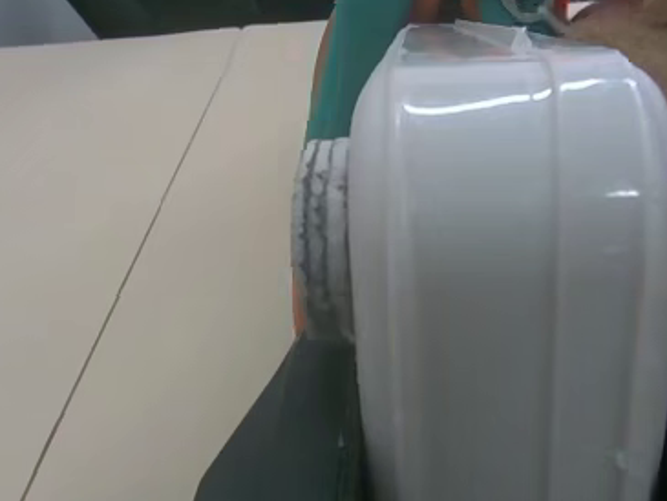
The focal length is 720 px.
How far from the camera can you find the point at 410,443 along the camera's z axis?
0.197 ft

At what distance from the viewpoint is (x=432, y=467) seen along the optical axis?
0.197 ft

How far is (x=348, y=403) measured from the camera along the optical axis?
65 mm

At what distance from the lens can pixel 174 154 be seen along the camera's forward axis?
0.568m

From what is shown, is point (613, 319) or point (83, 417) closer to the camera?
point (613, 319)

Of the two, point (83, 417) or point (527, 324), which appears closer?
point (527, 324)

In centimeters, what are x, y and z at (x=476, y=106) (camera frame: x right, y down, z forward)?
(1.2, -1.2, 6.1)

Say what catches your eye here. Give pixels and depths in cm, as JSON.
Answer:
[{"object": "white box", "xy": [514, 379], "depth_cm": 5.8}]

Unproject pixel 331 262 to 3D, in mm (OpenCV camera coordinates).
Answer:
(0, 1, 72)

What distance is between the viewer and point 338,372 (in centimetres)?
7.0

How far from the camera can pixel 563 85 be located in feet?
0.202

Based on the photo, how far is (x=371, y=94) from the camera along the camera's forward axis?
64 millimetres

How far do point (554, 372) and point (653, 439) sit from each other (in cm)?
1.1

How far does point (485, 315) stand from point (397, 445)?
0.044 feet

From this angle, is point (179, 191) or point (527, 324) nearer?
point (527, 324)

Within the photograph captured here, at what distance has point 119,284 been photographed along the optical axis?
0.461 m
